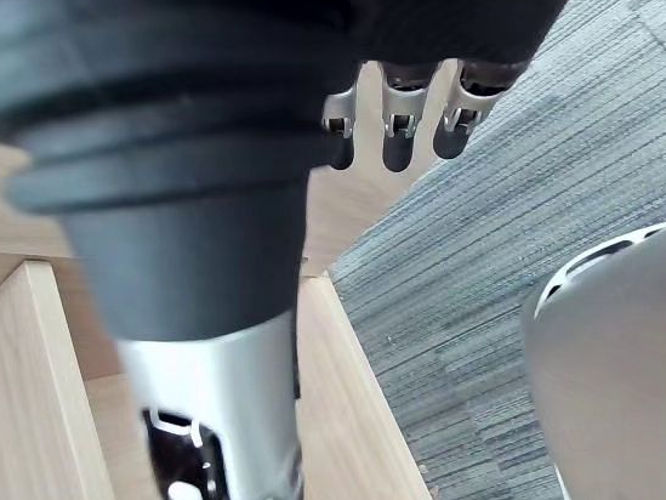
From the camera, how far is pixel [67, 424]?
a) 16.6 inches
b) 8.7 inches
b

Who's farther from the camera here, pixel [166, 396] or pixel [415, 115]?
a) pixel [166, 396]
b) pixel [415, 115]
b

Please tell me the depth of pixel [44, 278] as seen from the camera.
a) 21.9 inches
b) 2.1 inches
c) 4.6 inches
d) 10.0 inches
d

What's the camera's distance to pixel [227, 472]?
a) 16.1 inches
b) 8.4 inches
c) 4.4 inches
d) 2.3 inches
d

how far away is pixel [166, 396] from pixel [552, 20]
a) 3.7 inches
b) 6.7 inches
a

